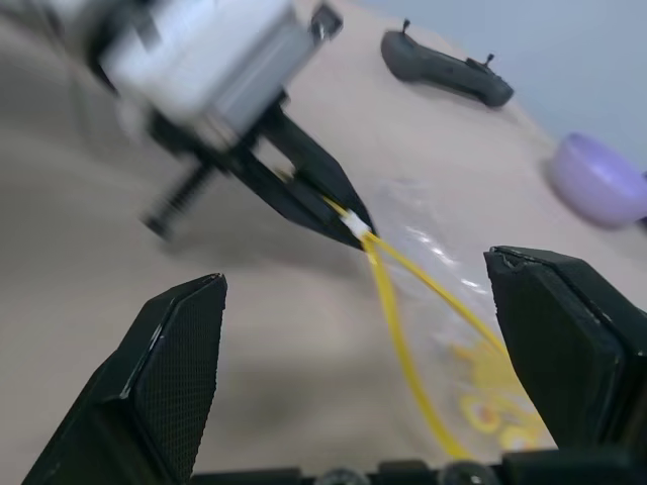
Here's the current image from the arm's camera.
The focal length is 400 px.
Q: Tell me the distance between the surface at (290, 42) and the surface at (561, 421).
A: The distance is about 0.118 metres.
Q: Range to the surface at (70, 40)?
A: About 0.123 metres from the camera.
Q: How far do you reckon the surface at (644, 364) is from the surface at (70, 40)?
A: About 0.163 metres apart.
